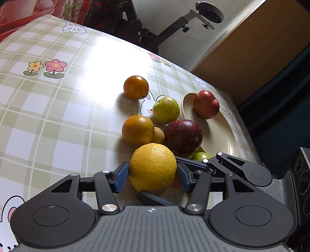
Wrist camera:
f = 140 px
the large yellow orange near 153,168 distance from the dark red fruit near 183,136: 8 centimetres
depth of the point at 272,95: 51 centimetres
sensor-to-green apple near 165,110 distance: 23 centimetres
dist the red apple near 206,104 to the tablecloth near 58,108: 28 centimetres
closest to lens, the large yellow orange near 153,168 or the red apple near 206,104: The large yellow orange
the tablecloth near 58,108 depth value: 16 centimetres
